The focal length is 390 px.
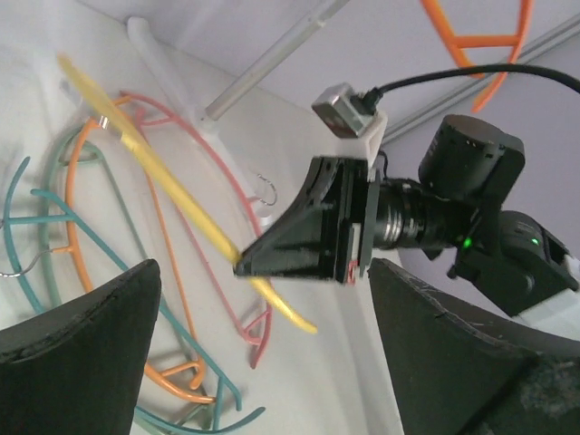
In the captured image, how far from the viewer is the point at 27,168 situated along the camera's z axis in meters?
0.40

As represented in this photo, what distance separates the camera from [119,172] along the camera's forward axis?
480mm

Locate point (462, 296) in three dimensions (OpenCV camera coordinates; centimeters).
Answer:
(38.5, 17.8, 89.0)

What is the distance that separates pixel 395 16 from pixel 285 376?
633 mm

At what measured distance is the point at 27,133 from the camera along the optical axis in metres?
0.41

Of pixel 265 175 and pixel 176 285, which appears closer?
pixel 176 285

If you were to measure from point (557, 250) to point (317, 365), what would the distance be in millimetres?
375

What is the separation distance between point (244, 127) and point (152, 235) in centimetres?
30.5

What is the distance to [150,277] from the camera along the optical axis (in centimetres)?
13.2

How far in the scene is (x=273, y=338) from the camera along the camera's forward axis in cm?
56.0

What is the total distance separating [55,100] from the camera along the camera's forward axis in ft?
1.49

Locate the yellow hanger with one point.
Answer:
(156, 173)

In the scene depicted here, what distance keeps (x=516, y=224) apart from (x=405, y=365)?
291mm

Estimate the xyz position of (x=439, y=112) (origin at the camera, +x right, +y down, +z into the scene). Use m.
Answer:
(0.367, -0.257, 0.977)

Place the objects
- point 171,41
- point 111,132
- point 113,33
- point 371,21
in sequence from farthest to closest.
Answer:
1. point 371,21
2. point 171,41
3. point 113,33
4. point 111,132

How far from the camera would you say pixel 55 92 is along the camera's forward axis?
1.503 feet

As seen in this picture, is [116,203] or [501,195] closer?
[501,195]

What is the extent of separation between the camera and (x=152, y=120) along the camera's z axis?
0.55 meters
